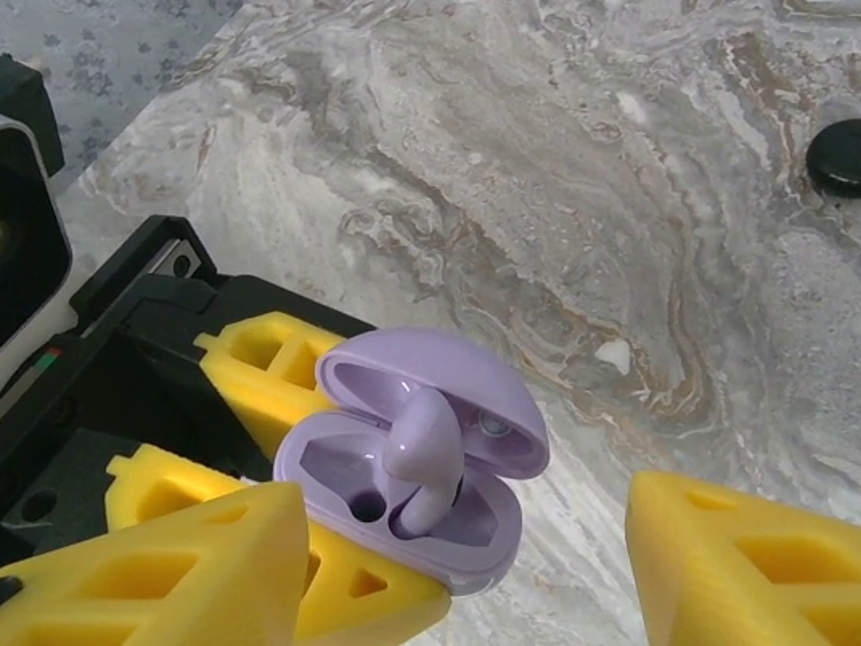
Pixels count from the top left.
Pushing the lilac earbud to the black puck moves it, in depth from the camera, farther
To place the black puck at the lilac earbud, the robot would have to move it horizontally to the left in the image.
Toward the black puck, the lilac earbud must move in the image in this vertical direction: up.
